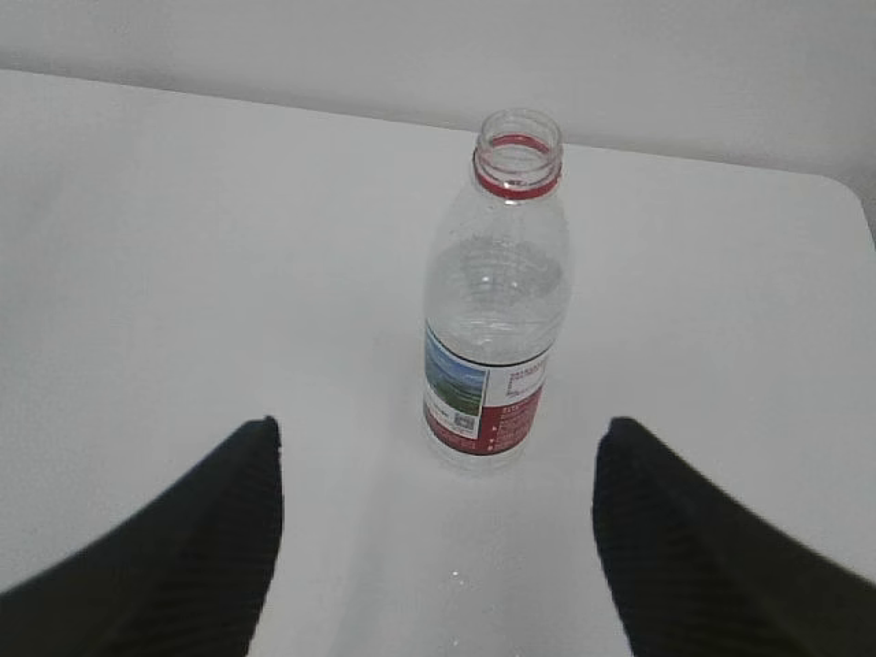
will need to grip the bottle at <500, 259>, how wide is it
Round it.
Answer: 6 cm
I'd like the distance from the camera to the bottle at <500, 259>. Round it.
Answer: 26 cm
